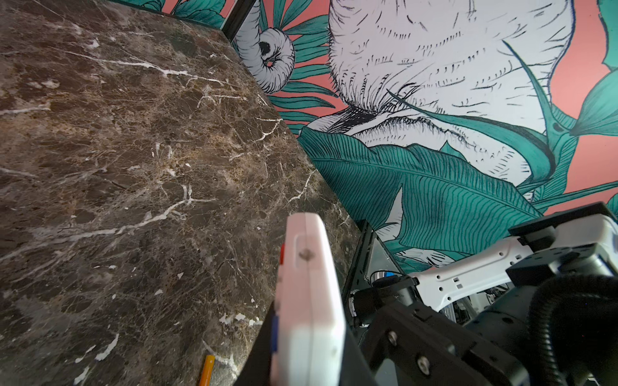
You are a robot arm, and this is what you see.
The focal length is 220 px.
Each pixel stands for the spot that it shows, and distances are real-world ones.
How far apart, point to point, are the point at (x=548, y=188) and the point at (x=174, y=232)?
80.0 centimeters.
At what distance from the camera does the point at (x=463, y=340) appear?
12.3 centimeters.
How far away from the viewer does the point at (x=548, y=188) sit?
51.9 centimeters.
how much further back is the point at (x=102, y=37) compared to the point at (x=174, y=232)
5.6 centimeters.
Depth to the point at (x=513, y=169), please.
53.3 centimeters.
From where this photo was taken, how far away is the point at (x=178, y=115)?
39.2 centimeters.
